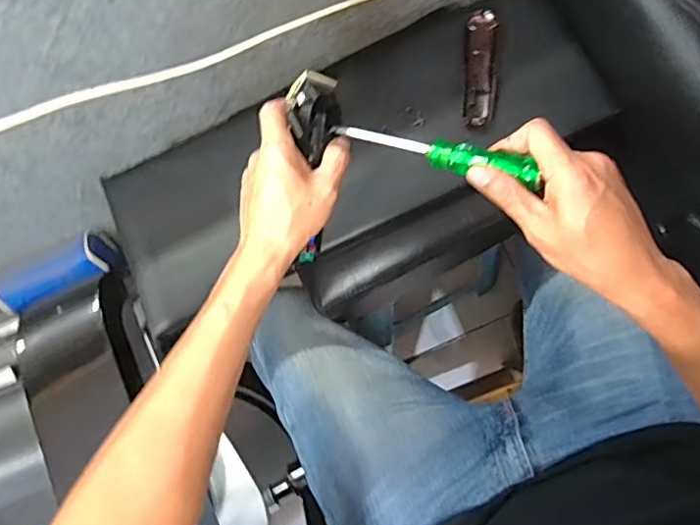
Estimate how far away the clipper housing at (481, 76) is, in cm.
64.9
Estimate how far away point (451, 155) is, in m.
0.436
